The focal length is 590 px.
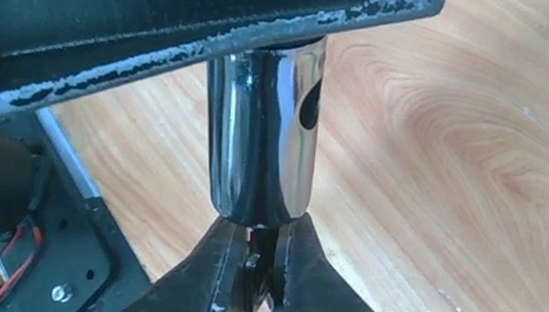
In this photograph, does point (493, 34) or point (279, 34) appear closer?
point (279, 34)

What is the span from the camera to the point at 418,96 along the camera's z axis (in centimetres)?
27.9

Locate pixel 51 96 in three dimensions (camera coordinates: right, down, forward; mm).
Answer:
(-31, -8, 81)

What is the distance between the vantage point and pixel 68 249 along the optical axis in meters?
0.35

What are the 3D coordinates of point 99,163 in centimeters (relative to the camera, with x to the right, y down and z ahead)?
(-10.9, 0.5, 36.6)

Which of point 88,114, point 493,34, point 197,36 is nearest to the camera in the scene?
point 197,36

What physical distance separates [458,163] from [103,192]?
21.1 cm

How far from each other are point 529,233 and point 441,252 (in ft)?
0.12

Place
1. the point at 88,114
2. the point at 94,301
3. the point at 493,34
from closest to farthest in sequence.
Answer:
the point at 493,34 → the point at 94,301 → the point at 88,114

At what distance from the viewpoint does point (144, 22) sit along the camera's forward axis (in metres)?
0.09

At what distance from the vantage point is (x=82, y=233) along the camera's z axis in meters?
0.35

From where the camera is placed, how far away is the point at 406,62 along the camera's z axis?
28.6 centimetres

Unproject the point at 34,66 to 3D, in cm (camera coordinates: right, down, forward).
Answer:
(-3.4, -1.3, 8.3)

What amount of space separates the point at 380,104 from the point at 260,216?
0.604ft

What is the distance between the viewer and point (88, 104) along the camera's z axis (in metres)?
0.38

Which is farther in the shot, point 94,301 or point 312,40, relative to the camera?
point 94,301

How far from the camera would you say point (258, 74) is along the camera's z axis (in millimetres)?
102

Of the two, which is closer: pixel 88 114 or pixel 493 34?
pixel 493 34

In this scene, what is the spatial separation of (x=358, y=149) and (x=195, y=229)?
0.328 feet

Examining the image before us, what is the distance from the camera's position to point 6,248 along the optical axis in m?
0.37

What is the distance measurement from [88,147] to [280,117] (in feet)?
0.96

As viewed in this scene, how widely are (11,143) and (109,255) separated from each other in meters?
0.10

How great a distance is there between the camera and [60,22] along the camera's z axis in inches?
3.32
